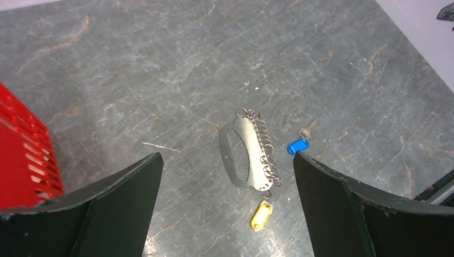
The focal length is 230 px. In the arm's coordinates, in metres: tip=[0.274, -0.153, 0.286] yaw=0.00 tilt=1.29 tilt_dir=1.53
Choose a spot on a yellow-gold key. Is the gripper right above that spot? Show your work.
Yellow-gold key: at (264, 211)
Going straight down, the gripper lands at: (204, 202)
Error right in the image ≈ 0.105 m
Error up in the image ≈ -0.014 m
Image right, in the arm's axes = (cos(yaw), sin(yaw)) = (cos(0.00), sin(0.00)) = (1.000, 0.000)
Image up, in the arm's axes = (-sin(yaw), cos(yaw)) = (0.000, 1.000)
Move = error right · image right + error up · image up = 0.105 · (1.000, 0.000) + (-0.014) · (0.000, 1.000) = (0.105, -0.014) m
New position = tip + move = (0.274, -0.153) + (0.105, -0.014) = (0.379, -0.167) m
Distance to move = √(0.105² + (-0.014)²) = 0.106 m
Lined up (within 0.02 m)? 0.106 ≥ 0.02, so no
